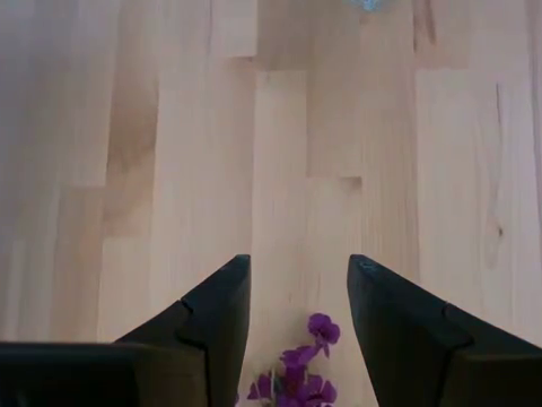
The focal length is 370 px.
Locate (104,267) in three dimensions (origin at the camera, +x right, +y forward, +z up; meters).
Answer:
(-0.153, 0.327, -0.058)

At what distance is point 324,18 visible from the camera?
33.9 centimetres

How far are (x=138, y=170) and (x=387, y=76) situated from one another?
0.792ft

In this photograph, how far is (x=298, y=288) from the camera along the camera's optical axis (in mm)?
310

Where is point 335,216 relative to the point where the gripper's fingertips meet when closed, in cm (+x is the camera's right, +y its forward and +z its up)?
(5.0, 20.6, 0.9)

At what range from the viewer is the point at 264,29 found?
0.343 m

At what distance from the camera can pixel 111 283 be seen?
0.324 meters

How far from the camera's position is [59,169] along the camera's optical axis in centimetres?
34.3

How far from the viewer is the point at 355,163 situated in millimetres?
320

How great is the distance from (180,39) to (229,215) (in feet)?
0.586

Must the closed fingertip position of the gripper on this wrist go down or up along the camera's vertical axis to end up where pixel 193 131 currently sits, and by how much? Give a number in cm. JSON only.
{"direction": "up", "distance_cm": 8.7}

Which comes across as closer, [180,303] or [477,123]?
[180,303]

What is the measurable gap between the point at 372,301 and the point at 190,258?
255 mm

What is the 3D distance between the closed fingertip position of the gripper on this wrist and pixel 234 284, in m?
0.030

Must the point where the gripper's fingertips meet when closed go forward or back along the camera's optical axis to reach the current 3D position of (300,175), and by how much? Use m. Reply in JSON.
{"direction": "forward", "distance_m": 0.213}

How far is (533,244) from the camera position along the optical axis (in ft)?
0.988

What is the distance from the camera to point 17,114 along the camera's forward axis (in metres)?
0.355

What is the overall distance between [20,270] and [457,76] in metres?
0.435

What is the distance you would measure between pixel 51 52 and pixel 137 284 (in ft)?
0.824

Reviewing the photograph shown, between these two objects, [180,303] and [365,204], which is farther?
[365,204]

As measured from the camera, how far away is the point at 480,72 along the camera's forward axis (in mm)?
322

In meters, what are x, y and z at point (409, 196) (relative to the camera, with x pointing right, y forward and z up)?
(0.116, 0.313, 0.006)

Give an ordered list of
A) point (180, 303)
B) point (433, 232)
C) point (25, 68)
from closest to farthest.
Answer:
point (180, 303)
point (433, 232)
point (25, 68)

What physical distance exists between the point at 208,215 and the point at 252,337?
0.112 m

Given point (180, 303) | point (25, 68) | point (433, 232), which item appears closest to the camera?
point (180, 303)

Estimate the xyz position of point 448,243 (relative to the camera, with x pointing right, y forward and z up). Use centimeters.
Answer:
(14.6, 30.6, -3.3)
